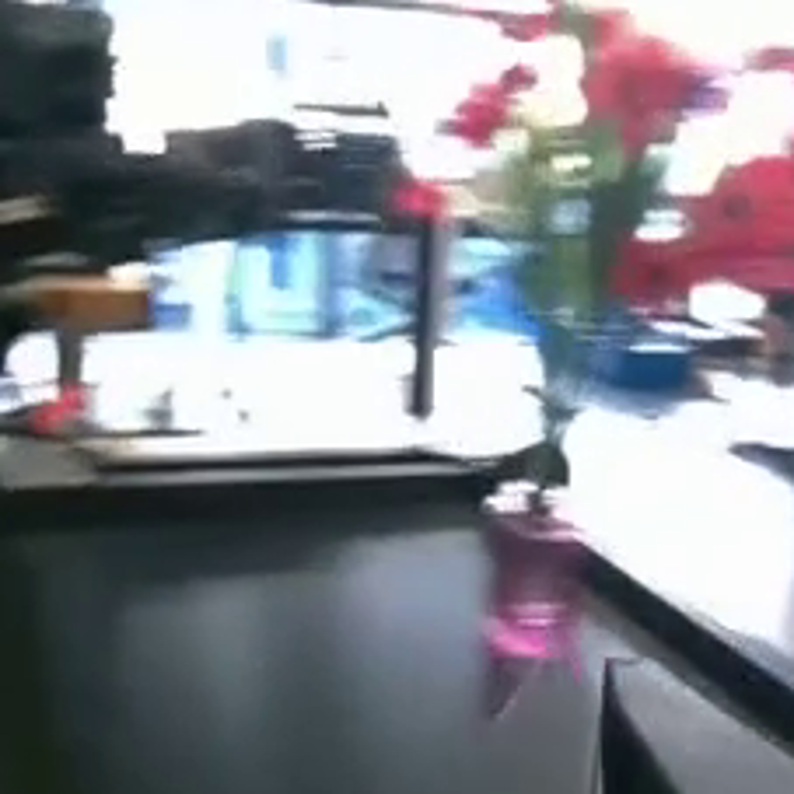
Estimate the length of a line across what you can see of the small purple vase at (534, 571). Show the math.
True span ≈ 4.6 cm
Opposite edges: (493, 572), (583, 570)
Span in the image = √((583 − 493)² + (572 − 570)²) = 90 px
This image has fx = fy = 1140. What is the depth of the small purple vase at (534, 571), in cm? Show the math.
Depth = focal length × true span ÷ span in the image = 1140 × 4.6 ÷ 90 = 58.3 cm
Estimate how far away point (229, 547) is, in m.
0.695
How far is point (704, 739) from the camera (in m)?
0.084
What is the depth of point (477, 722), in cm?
50.6
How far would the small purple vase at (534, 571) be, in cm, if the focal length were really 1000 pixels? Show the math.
Depth = focal length × true span ÷ span in the image = 1000 × 4.6 ÷ 90 = 51.1 cm
